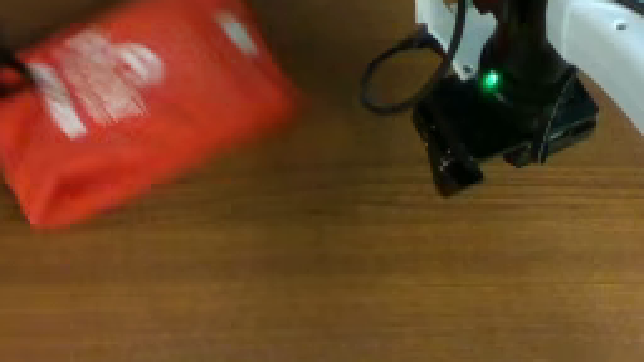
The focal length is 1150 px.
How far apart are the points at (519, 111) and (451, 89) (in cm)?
5.3
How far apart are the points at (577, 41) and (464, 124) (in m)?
0.162
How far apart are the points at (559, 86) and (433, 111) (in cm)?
8.6
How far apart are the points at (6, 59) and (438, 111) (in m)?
0.405
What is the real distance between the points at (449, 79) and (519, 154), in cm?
6.7
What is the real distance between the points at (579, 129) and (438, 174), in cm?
10.4
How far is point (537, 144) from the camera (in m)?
0.742
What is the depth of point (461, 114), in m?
0.736
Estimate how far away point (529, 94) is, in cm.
69.8
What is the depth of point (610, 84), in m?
0.582
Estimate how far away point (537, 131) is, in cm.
73.9
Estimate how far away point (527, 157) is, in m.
0.752
